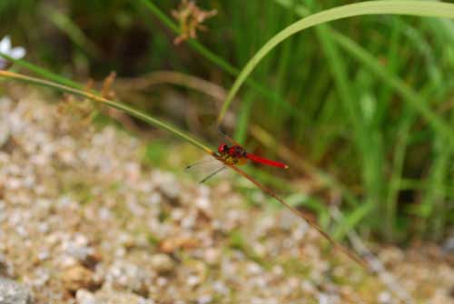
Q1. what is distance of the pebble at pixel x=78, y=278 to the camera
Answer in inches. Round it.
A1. around 14 in

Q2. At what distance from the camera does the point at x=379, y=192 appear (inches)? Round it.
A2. around 18 in

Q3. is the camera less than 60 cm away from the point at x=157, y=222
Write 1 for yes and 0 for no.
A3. 1

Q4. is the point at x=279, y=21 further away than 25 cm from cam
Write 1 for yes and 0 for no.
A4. 1

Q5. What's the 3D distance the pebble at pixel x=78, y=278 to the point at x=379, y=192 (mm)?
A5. around 185 mm

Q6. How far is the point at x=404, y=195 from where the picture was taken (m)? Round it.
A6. around 0.50 m

